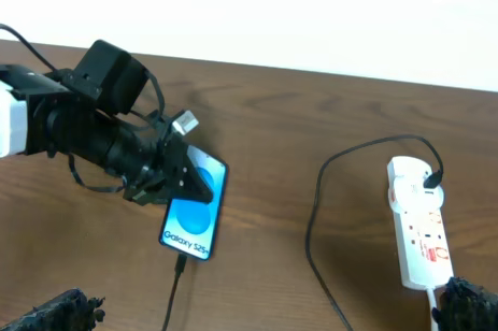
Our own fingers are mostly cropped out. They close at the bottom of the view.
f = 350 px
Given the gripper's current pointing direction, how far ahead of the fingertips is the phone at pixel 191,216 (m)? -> 0.341 m
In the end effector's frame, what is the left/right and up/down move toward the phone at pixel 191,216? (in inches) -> left: 3.5 in / down: 6.1 in
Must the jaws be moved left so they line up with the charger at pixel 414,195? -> no
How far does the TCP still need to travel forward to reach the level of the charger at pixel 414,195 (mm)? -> 369 mm
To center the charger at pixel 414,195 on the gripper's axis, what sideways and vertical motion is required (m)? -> right: 0.217 m / down: 0.134 m
